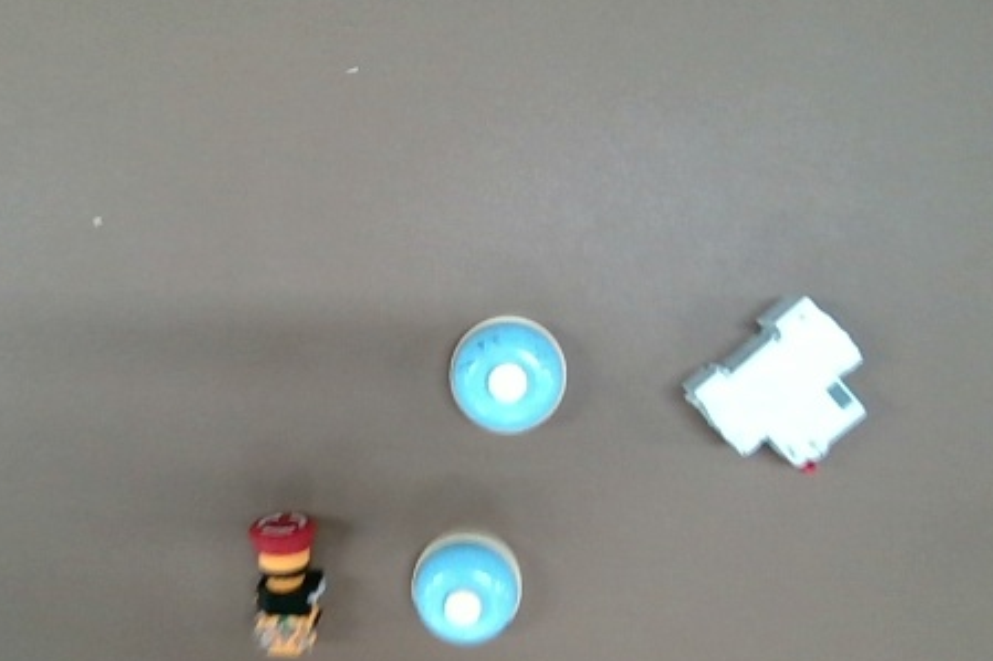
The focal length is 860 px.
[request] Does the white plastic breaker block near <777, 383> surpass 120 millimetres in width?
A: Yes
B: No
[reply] B
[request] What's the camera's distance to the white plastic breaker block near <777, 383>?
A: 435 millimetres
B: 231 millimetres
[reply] A
